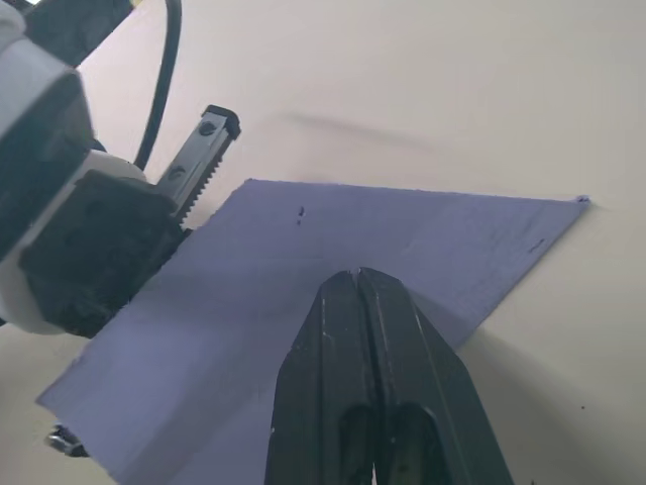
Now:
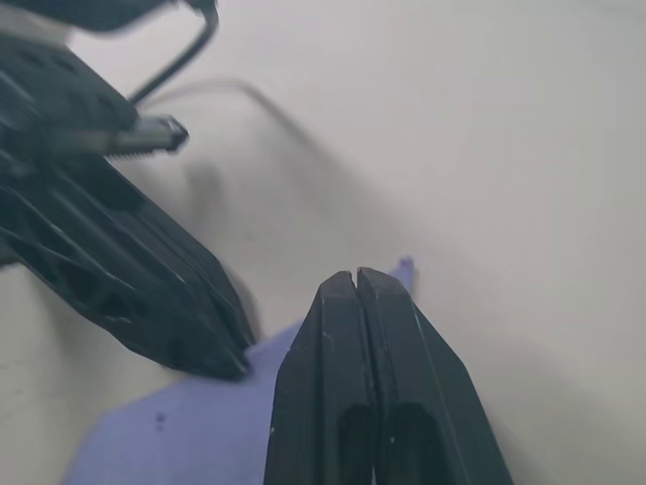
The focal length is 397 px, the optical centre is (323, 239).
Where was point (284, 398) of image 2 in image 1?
on the gripper
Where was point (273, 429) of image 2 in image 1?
on the gripper
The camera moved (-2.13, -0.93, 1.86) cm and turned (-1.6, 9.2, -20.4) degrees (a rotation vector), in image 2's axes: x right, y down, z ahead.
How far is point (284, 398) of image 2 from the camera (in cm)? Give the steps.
In image 1: it moves with the camera, so can't triangulate
Depth by eye ≈ 6.2 cm
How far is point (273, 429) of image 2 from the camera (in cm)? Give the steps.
In image 1: it moves with the camera, so can't triangulate
Depth by eye ≈ 5.9 cm
